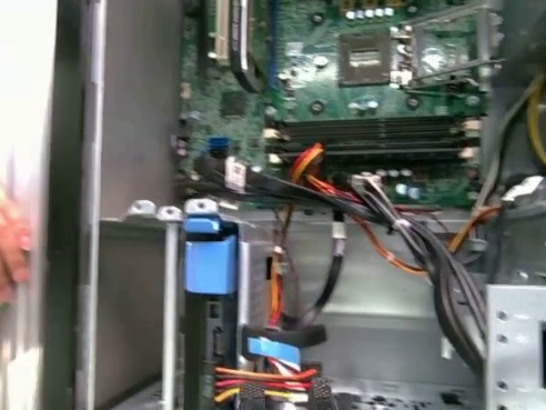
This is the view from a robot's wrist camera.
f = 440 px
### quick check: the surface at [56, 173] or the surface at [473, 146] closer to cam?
Pretty sure it's the surface at [56, 173].

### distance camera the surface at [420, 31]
348 millimeters or so.

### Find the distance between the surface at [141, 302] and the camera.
That's 319 millimeters.

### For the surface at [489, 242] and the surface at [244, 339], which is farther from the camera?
My answer is the surface at [489, 242].

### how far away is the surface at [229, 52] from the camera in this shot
Approximately 313 millimeters.

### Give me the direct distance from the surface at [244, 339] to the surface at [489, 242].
Straight line: 199 millimeters.

